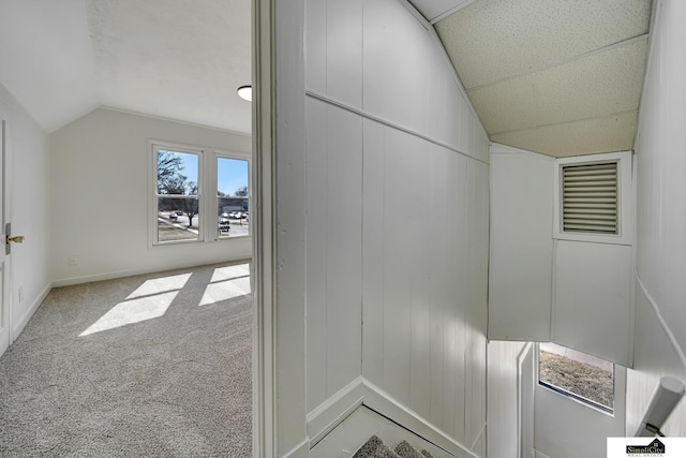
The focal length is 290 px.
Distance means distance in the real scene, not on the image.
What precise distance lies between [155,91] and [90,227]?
2054 mm

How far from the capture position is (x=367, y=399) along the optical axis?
1.27 metres

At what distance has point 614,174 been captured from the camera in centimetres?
226

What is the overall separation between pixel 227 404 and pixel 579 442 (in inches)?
178

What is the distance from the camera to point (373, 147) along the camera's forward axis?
4.29 ft

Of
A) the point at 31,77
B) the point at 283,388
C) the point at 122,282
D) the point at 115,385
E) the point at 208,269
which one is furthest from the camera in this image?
the point at 208,269

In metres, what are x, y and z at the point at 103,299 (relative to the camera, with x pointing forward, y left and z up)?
(3.30, 2.75, -0.81)

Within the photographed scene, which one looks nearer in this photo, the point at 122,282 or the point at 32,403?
the point at 32,403

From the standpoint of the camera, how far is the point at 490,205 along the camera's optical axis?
2.59 metres

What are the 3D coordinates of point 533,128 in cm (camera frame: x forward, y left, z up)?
(222, -147, 78)

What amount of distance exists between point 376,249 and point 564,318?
2.19 meters

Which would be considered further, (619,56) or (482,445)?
(482,445)

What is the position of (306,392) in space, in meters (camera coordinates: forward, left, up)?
(1.02, 0.13, -0.58)

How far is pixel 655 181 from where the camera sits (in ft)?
3.99

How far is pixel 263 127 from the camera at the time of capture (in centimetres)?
94

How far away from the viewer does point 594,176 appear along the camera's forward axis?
7.69 ft

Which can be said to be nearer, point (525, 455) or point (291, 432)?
point (291, 432)

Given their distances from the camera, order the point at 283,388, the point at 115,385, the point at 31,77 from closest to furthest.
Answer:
the point at 283,388 → the point at 115,385 → the point at 31,77

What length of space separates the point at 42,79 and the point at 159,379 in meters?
2.62

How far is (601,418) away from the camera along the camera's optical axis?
349 centimetres

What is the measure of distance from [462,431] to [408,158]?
2.11 metres

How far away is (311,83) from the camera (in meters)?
1.02

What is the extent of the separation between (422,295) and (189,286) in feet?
11.1
